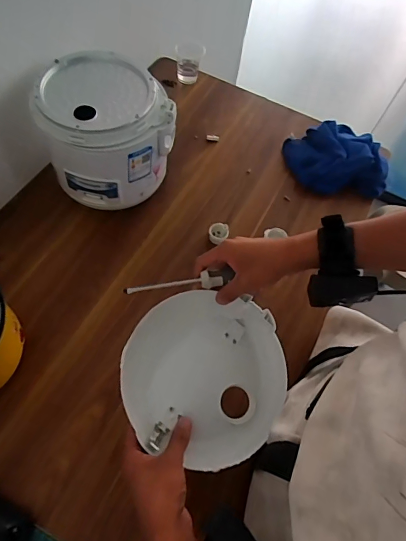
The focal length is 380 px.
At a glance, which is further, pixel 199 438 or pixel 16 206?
pixel 16 206

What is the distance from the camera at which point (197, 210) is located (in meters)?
0.72

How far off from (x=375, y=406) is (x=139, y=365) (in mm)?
267

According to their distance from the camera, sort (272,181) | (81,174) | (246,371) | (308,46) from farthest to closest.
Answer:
(308,46)
(272,181)
(81,174)
(246,371)

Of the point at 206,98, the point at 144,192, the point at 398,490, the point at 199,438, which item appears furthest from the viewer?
the point at 206,98

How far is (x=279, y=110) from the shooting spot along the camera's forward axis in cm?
89.6

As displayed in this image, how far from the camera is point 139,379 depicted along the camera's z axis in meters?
0.46

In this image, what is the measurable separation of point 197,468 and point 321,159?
0.61 metres

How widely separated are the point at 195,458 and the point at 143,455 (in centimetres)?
6.4

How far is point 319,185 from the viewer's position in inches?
30.17

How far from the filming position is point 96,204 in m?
0.67

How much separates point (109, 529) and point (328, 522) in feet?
1.11

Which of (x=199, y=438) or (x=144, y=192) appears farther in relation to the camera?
(x=144, y=192)

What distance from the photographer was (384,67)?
1432mm

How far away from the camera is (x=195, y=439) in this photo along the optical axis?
1.543ft

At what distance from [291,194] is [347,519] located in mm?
591

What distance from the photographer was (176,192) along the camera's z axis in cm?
72.5

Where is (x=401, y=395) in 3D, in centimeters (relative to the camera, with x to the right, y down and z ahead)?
(13.9, 8.8, 27.8)

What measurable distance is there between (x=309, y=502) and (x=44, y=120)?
56.3 centimetres

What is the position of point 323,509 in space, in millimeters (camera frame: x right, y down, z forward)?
(87, 175, 291)

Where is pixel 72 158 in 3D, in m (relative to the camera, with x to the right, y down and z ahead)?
(-0.202, -0.174, 0.570)

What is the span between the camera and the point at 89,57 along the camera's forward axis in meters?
0.61

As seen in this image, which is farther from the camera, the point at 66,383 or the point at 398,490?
the point at 66,383
